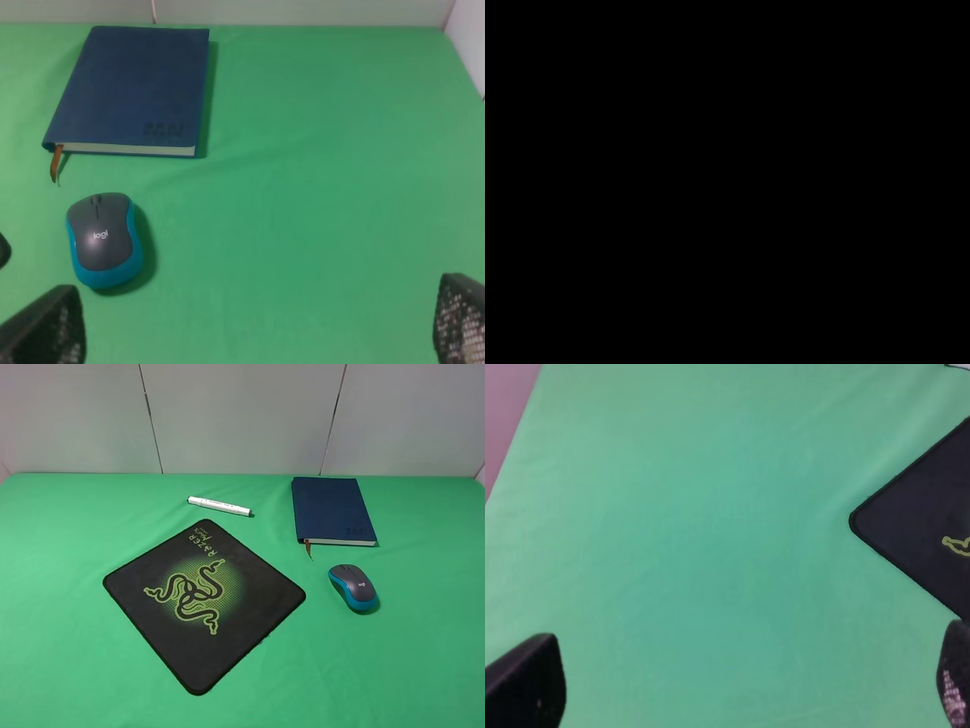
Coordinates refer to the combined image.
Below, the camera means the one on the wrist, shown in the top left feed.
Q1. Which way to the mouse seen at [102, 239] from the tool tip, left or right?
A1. Left

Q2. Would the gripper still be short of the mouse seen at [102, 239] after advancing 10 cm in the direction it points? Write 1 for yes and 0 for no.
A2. 1

